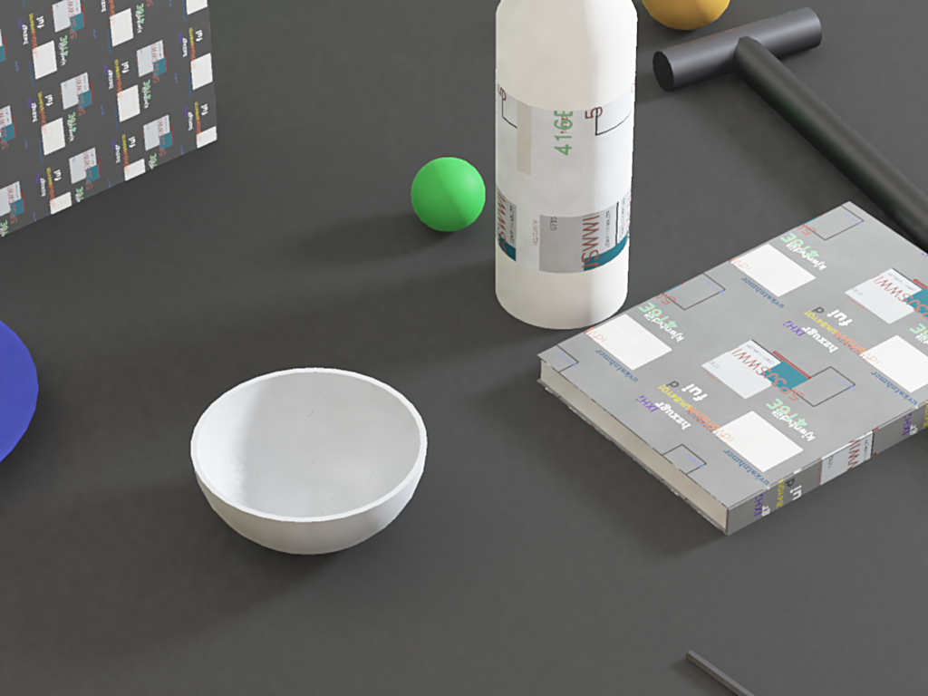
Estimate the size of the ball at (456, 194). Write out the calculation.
Actual span ≈ 4.3 cm
Endpoints: (411, 194), (484, 194)
Span in pixels = 484 - 411 = 73 px
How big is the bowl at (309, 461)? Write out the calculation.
Actual span ≈ 12.0 cm
Endpoints: (193, 461), (423, 461)
Span in pixels = 423 - 193 = 230 px
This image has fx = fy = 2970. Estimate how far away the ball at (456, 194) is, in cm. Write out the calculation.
Depth = focal length · actual span / span in pixels = 2970 · 4.3 / 73 = 174.9 cm
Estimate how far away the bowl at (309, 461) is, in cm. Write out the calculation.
Depth = focal length · actual span / span in pixels = 2970 · 12.0 / 230 = 155.0 cm
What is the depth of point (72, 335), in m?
1.691
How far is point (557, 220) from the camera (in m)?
1.646
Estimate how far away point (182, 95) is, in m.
1.804
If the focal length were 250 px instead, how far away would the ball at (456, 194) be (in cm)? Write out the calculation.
Depth = focal length · actual span / span in pixels = 250 · 4.3 / 73 = 14.7 cm
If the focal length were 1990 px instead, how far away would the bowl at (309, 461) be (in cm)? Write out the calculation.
Depth = focal length · actual span / span in pixels = 1990 · 12.0 / 230 = 103.8 cm
